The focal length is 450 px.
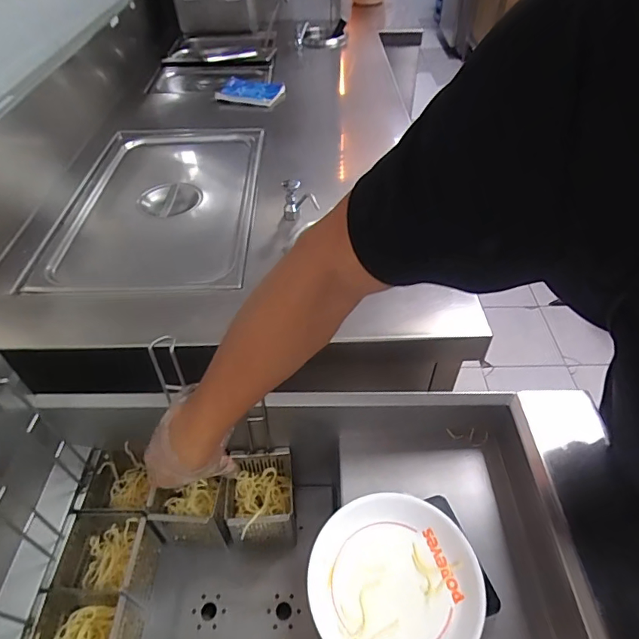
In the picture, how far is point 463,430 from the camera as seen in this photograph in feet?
2.05

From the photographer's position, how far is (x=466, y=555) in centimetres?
48.8

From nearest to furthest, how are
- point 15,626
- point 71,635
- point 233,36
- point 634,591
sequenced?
point 634,591
point 15,626
point 71,635
point 233,36

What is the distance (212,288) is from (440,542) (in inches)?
17.64

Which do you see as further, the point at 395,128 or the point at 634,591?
the point at 395,128

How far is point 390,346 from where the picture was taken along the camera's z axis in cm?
59.7

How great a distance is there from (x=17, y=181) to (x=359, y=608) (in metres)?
1.19

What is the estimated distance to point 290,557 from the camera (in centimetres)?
72.5

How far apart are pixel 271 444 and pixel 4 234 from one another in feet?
3.41

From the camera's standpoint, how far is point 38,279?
69.3 centimetres

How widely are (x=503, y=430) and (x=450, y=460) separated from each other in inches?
3.28

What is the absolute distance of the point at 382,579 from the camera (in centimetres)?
48.1

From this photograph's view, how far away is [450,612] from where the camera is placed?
0.46 metres

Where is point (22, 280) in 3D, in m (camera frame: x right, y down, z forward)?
(-0.447, -0.059, 0.683)

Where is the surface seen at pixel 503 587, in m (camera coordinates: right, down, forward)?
(0.216, 0.314, 0.531)

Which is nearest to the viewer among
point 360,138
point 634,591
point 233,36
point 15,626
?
point 634,591

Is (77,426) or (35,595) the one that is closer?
(35,595)

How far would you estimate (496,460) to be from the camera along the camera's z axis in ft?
1.99

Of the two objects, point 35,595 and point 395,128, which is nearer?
point 35,595

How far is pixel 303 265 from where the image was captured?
367 mm

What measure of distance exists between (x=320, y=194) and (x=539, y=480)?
55.12 inches

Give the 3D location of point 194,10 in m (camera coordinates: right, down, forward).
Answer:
(-0.378, -0.935, 1.372)

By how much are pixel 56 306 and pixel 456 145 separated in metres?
0.58
